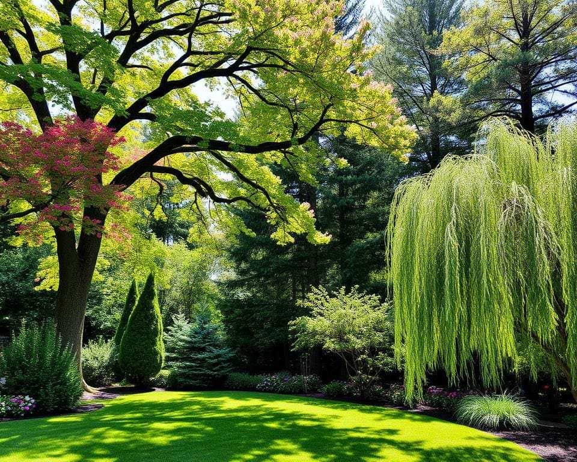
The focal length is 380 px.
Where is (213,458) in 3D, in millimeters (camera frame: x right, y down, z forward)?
(-956, 2908, 4852)

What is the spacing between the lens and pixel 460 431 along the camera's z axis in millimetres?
6711

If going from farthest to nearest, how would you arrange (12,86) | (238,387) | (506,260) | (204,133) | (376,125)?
(238,387)
(12,86)
(376,125)
(204,133)
(506,260)

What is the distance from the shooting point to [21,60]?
9250 millimetres

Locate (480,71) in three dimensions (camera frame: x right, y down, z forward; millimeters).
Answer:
(6004, -4970, 11867)

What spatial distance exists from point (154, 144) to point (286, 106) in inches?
173

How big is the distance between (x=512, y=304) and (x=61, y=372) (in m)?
8.48

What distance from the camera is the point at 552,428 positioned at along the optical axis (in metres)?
7.24

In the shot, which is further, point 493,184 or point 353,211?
point 353,211

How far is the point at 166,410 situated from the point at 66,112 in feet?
28.5

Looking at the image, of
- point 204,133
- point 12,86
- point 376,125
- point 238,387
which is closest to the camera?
point 204,133

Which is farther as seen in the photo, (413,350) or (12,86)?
(12,86)

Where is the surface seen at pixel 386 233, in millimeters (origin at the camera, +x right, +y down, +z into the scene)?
(1392, 30, 5375)

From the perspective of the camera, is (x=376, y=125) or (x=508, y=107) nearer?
(x=376, y=125)

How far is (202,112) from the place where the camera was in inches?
305

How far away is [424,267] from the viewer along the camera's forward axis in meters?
3.97

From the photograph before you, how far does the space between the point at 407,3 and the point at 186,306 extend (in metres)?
18.0

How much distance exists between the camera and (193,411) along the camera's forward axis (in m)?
8.26

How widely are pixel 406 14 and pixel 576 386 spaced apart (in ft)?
54.3

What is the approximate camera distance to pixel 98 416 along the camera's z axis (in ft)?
24.6

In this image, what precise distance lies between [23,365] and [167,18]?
8.65 metres

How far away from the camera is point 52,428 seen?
620 centimetres

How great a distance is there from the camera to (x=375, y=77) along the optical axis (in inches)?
628
